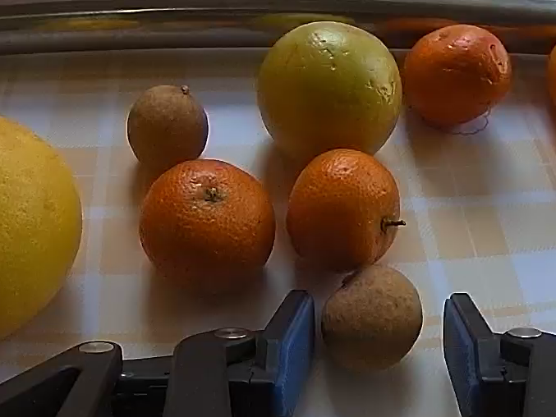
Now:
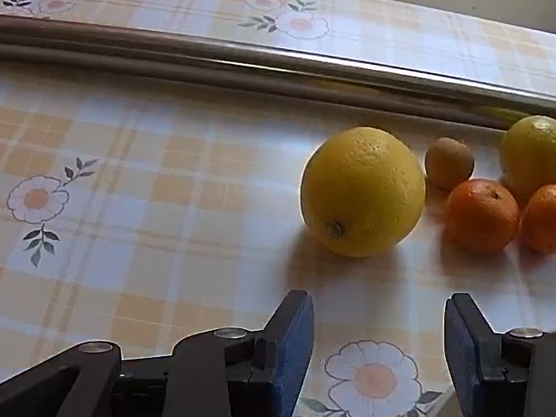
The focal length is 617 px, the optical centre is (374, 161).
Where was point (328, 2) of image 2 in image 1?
out of view
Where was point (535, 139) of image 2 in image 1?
[301, 67]
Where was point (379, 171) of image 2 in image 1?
out of view
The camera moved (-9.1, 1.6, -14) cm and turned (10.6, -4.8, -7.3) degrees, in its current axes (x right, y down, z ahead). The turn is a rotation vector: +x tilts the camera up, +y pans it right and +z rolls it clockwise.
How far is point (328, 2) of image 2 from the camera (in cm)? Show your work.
Match in image 1: out of view, so can't triangulate
Depth by eye ~ 47.1 cm
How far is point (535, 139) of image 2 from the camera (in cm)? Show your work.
Match in image 1: (301, 67)
Lens distortion: small
With the camera's turn undone = (301, 67) rotated by (-10.6, 4.8, 7.3) degrees = (359, 177)
Parallax in x = 359 - 535 = -176 px
Pixels from centre = 359 - 374 = -15 px
Depth = (focal length * move right - pixels from centre * move ahead) / parallax = (617 * (-9.1) - (-15) * (-14)) / (-176) = (-5614.7 - 210) / (-176) = -5824.7 / (-176) = 33.1 cm
